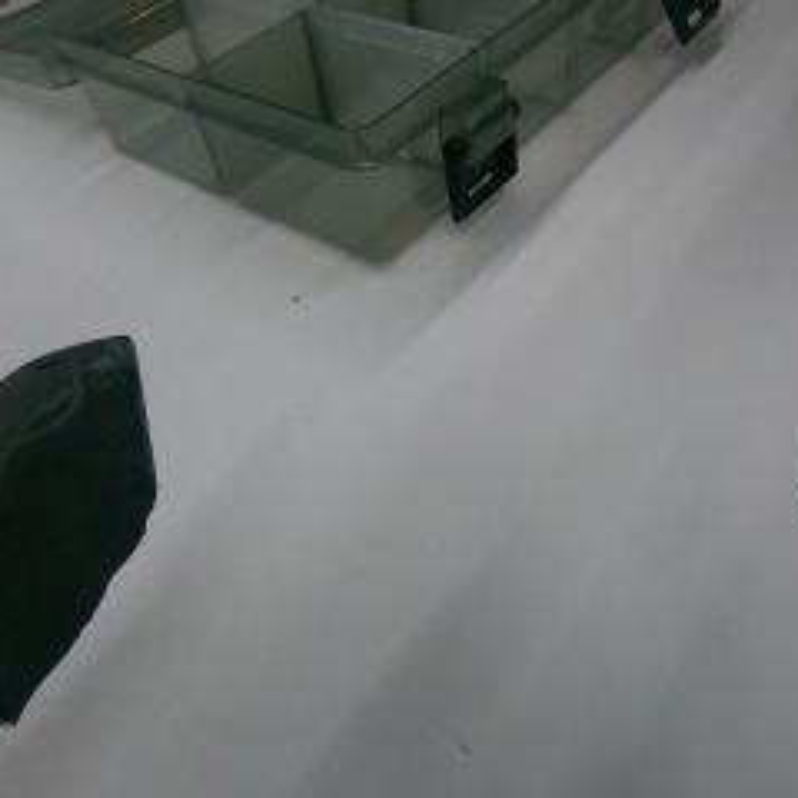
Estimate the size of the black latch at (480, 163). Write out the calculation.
Real span ≈ 3.0 cm
Edge pixels: (480, 91), (480, 204)
Span in pixels = 204 − 91 = 113 px
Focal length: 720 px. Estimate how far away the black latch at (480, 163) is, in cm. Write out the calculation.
Depth = focal length × real span / span in pixels = 720 × 3.0 / 113 = 19.1 cm
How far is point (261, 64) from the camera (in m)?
0.208
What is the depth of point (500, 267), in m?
0.194
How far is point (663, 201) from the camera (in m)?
0.206
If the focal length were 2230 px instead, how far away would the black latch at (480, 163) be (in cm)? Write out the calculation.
Depth = focal length × real span / span in pixels = 2230 × 3.0 / 113 = 59.2 cm
